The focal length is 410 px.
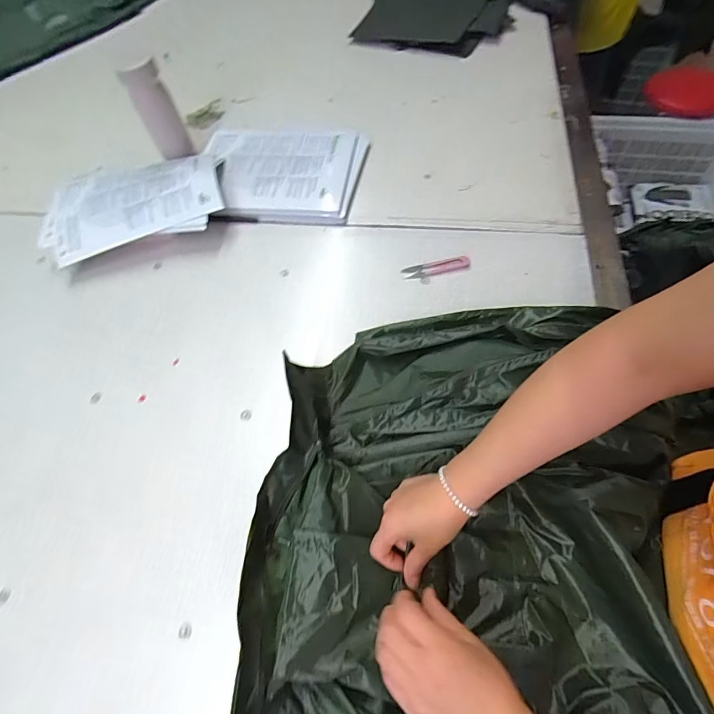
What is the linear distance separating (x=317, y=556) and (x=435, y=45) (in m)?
1.051

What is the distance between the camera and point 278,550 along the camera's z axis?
45.5 cm

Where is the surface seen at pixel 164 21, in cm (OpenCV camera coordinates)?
(-45.4, -79.3, 96.8)

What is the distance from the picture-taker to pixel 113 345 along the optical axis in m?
0.612

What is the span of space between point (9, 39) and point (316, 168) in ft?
3.402

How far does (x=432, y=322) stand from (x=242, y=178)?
1.449 feet

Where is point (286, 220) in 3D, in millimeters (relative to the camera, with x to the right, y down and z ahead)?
(-121, -236, 706)

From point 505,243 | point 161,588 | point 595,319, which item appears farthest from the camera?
point 505,243

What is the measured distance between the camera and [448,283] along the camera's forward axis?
620mm

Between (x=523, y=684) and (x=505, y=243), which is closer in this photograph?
(x=523, y=684)

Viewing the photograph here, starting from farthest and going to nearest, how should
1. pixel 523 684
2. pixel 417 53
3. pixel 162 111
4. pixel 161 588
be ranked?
pixel 417 53
pixel 162 111
pixel 161 588
pixel 523 684

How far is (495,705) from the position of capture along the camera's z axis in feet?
0.964

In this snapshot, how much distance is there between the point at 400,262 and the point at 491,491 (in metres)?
0.388

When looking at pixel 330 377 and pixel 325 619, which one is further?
pixel 330 377

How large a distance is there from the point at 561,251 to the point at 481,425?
34.0 cm

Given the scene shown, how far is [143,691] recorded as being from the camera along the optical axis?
1.366 ft

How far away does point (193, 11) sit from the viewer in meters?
0.980

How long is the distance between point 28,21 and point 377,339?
135.3cm

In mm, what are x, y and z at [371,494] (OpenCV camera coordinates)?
(16, 154, 459)

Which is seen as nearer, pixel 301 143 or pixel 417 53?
pixel 301 143

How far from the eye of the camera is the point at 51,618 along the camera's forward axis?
458mm

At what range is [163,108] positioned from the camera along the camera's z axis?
720 millimetres

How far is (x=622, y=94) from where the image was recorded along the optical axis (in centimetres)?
213.7
